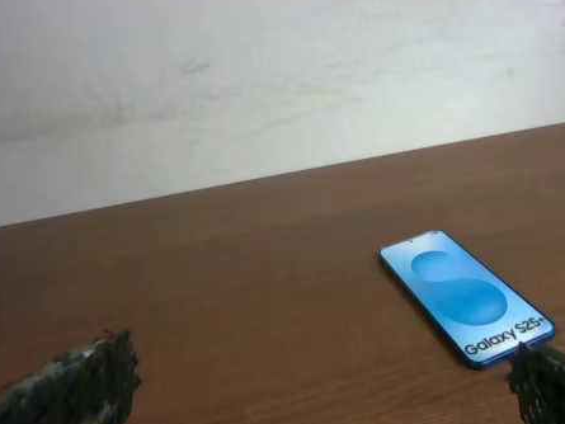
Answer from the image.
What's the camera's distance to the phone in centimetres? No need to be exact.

31 centimetres

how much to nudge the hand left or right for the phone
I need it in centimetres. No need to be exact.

Right: 12 centimetres

